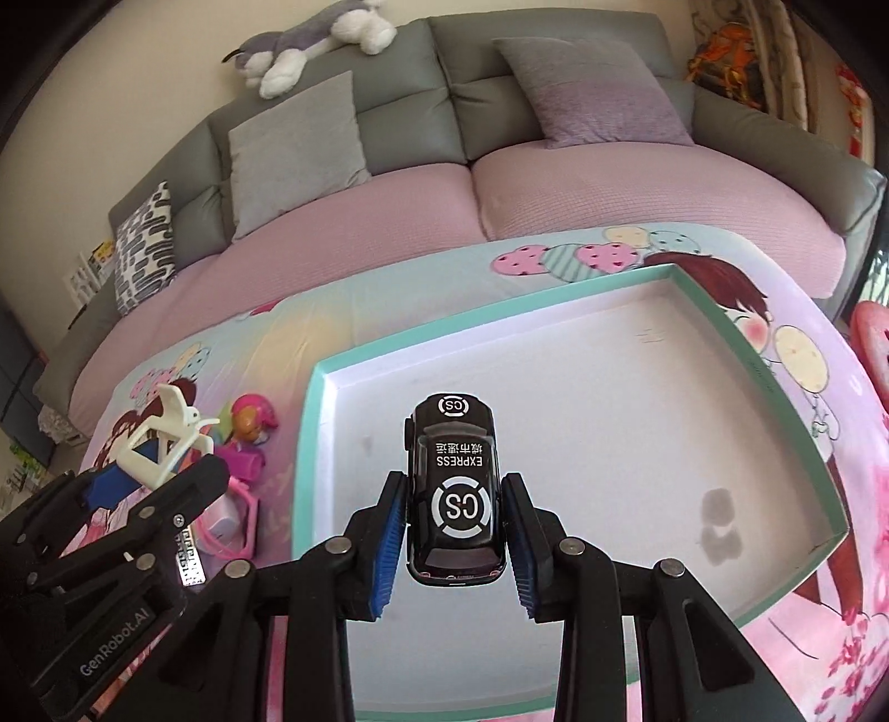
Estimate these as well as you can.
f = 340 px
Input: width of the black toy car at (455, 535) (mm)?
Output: 29 mm
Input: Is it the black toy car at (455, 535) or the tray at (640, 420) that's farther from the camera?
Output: Farther: the tray
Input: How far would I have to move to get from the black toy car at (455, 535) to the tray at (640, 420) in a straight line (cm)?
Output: Straight line: 14.3 cm.
